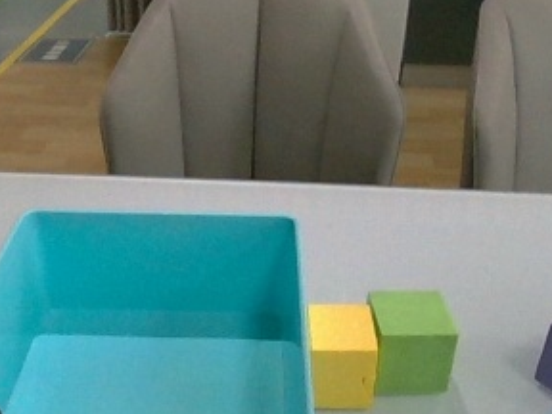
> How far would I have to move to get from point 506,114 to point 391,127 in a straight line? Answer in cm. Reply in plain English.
Straight line: 15.4 cm.
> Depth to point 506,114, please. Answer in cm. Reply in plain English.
104.5 cm, roughly.
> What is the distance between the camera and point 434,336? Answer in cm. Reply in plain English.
58.0 cm from the camera.
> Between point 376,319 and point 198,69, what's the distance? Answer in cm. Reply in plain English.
Looks like 56.5 cm.
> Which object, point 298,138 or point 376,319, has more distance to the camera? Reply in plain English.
Point 298,138, I'd say.
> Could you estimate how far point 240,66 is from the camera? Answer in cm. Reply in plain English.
Close to 105.6 cm.
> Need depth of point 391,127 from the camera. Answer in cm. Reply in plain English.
Looks like 103.9 cm.
